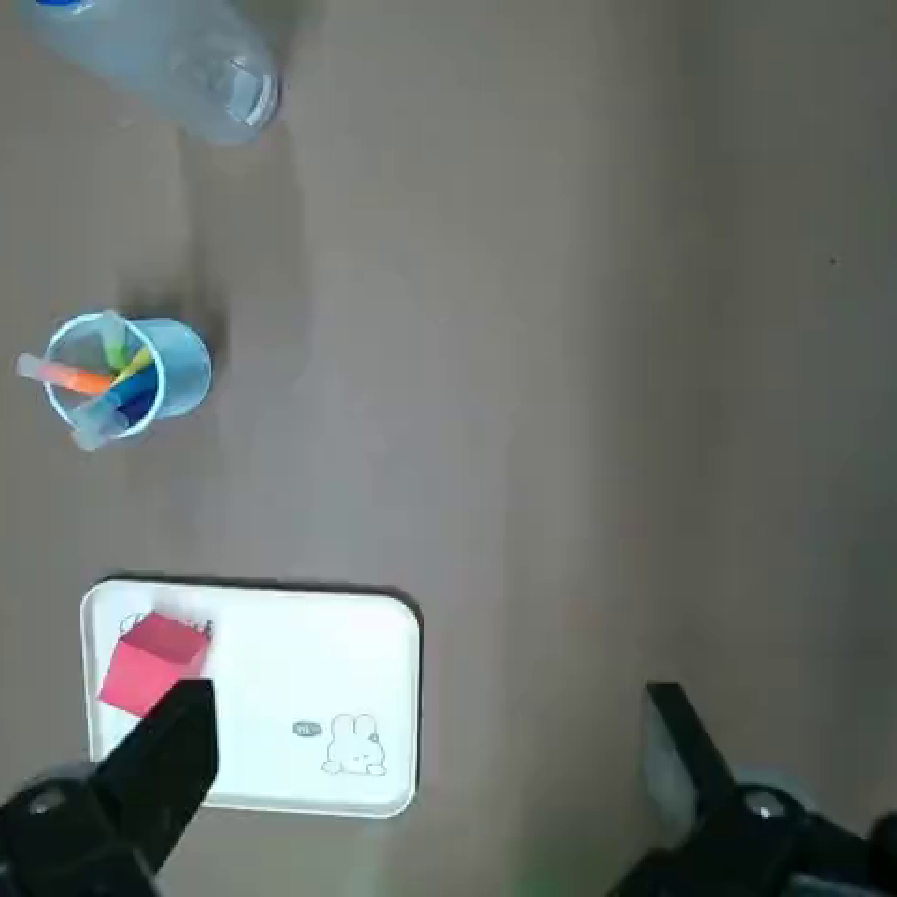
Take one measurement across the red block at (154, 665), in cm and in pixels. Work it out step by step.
Real size ≈ 8.8 cm
Opposite edges: (137, 717), (172, 616)
Apparent size = √((172 − 137)² + (717 − 616)²) = 107 px
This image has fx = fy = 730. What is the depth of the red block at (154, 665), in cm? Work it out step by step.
Depth = focal length × real size ÷ apparent size = 730 × 8.8 ÷ 107 = 60.0 cm
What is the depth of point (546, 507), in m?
0.623
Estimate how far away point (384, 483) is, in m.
0.625
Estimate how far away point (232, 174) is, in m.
0.581
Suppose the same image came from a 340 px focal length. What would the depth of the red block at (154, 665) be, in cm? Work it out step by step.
Depth = focal length × real size ÷ apparent size = 340 × 8.8 ÷ 107 = 28.0 cm
